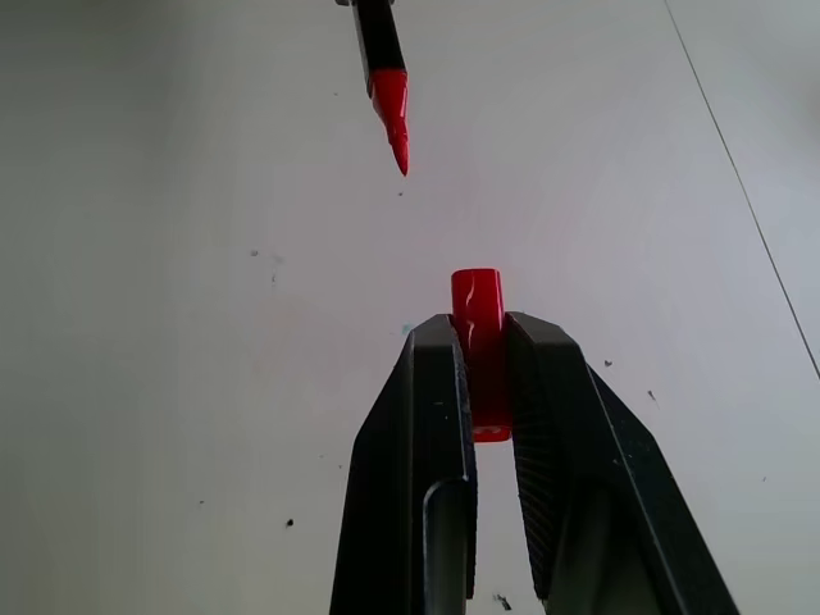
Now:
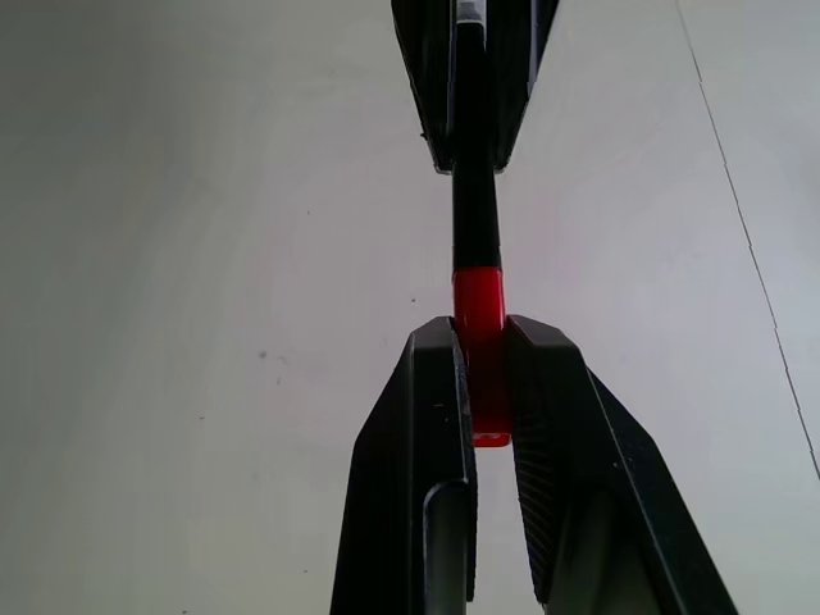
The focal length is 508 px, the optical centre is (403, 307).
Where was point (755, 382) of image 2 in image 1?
[702, 237]
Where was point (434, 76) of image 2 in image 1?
moved
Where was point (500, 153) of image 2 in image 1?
moved
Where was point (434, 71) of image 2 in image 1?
moved
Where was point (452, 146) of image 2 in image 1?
moved
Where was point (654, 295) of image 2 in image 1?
[602, 162]
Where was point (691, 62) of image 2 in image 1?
out of view
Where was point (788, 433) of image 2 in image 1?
[735, 279]
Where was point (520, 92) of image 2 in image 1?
moved
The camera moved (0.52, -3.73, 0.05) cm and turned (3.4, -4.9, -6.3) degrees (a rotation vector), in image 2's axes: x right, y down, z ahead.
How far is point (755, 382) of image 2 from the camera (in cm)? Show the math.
In image 1: (702, 237)
Lens distortion: small
Corrected for the turn = (702, 237) rotated by (-3.4, 4.9, 6.3) degrees = (767, 302)
Disparity in y = 302 − 382 = -80 px
Pixels from centre = 302 − 307 = -5 px
Depth = (focal length × move down − pixels from centre × move ahead) / disparity = (508 × (-3.73) − (-5) × 0.05) / (-80) = (-1894.84 − (-0.25)) / (-80) = -1894.59 / (-80) = 23.7 cm
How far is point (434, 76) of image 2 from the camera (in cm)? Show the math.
In image 1: it moved, so can't triangulate
Depth ≈ 9.4 cm
